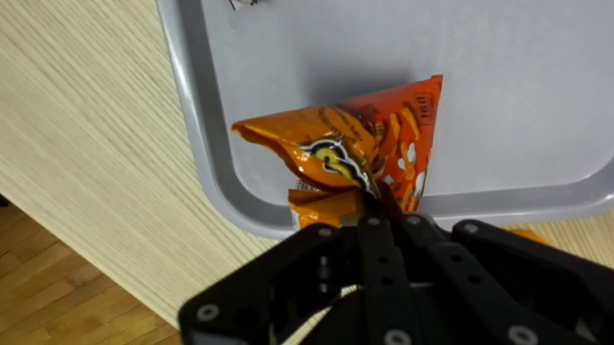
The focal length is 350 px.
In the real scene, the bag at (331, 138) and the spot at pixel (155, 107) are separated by 144 mm, point to point.
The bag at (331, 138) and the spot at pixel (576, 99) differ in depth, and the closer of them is the bag at (331, 138).
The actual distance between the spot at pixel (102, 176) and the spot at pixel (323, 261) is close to 204 mm.
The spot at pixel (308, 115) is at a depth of 147 mm.
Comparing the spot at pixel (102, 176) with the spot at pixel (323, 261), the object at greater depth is the spot at pixel (102, 176).
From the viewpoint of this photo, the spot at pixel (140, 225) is 266 mm away.
